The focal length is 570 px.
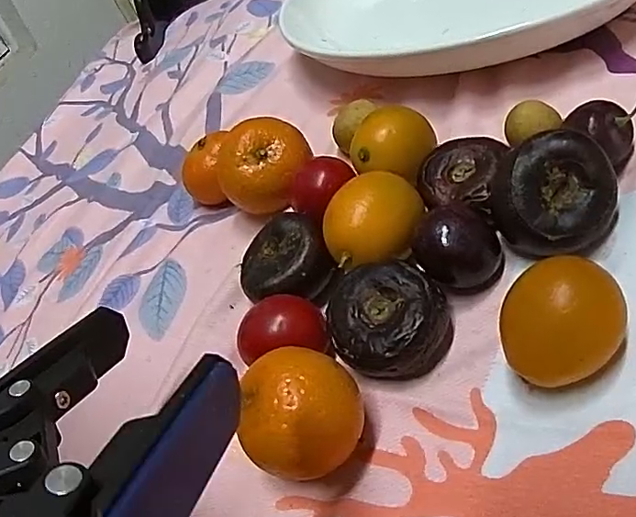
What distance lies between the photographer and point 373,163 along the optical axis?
0.219 m

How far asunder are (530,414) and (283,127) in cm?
16.5

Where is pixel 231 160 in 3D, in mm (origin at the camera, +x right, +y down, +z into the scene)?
(-40, -43, 252)

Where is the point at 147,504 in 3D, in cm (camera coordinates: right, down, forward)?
(-3.0, 3.9, 8.2)

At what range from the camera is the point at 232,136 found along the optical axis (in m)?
0.258

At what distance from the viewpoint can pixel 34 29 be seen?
1.210 m

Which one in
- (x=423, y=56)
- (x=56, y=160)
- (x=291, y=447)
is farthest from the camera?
(x=56, y=160)

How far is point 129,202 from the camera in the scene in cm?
33.9

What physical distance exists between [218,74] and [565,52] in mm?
256

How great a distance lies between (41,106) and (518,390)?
4.580ft

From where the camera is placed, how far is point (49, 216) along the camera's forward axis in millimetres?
393

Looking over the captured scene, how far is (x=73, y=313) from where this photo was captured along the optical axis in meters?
0.293

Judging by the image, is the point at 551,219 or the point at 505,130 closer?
the point at 551,219

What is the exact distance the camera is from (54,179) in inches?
17.24

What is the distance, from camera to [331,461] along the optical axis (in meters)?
0.156

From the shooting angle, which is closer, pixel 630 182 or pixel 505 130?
pixel 630 182

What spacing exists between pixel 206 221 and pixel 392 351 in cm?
14.8

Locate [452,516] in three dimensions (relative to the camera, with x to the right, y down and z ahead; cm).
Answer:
(3.3, 7.3, 14.4)

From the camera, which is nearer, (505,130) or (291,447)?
(291,447)

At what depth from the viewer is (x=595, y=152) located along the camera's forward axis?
16.9cm

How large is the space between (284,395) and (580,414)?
84 mm

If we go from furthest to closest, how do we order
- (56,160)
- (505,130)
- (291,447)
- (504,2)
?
(56,160), (504,2), (505,130), (291,447)

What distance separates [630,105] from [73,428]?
289 millimetres
